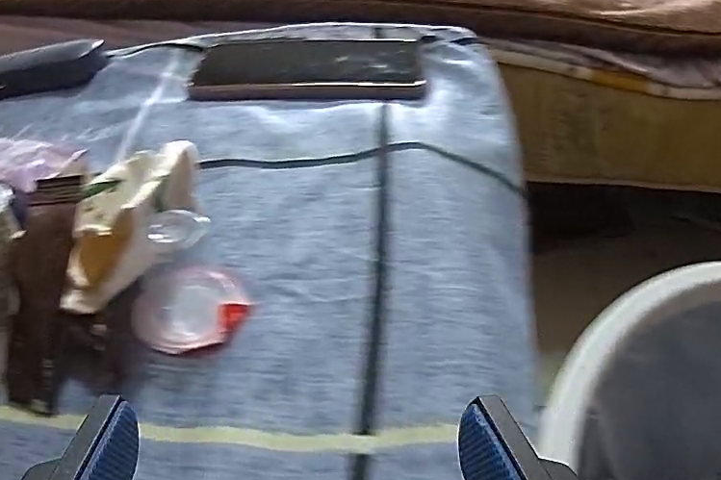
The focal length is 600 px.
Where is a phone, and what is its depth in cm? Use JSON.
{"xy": [240, 65], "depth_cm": 39.9}
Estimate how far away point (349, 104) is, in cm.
35.5
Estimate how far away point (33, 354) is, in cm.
21.0
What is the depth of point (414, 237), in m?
0.250
